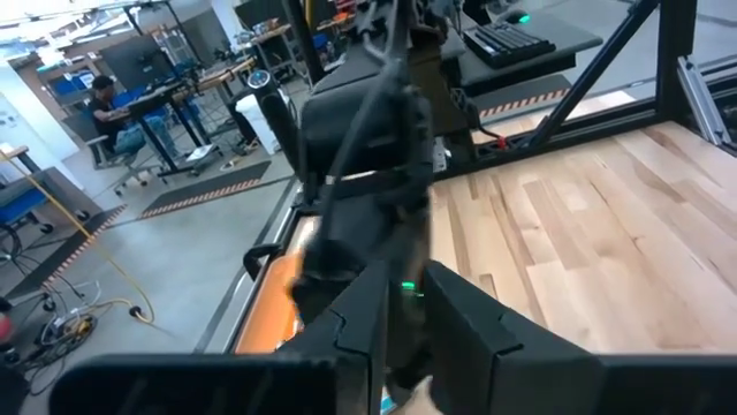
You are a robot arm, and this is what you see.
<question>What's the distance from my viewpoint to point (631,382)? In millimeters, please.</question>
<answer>35 mm from the camera.</answer>
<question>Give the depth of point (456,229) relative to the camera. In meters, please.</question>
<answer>It's roughly 0.598 m from the lens.</answer>
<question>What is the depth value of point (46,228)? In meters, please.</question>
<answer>About 4.330 m.</answer>
